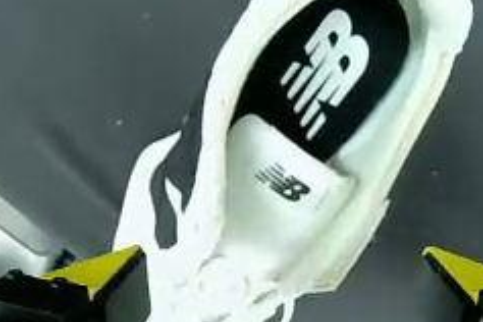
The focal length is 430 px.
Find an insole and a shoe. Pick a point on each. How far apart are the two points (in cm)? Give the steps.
Insole: at (331, 64), depth ≈ 19.3 cm
Shoe: at (253, 206), depth ≈ 17.0 cm
Gap in the image plane ≈ 6.8 cm
Depth gap = 19.3 − 17.0 = 2.3 cm
Total distance = √(gap in the image plane² + depth gap²) = √(6.8² + 2.3²) = 7.2 cm
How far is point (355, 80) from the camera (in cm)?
19.5
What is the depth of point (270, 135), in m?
0.173
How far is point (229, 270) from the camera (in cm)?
16.4
